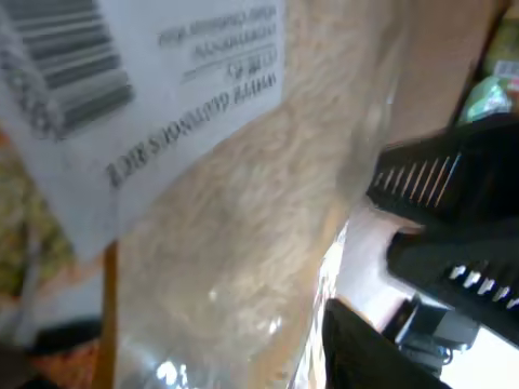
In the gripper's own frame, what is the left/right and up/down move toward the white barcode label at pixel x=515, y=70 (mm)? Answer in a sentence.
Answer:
Move the gripper 230 millimetres to the right and 39 millimetres up.
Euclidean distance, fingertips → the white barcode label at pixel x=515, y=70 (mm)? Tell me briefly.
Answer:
Looks like 325 millimetres.
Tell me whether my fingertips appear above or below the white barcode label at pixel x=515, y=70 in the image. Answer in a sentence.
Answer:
In the image, the fingertips are below the white barcode label at pixel x=515, y=70.
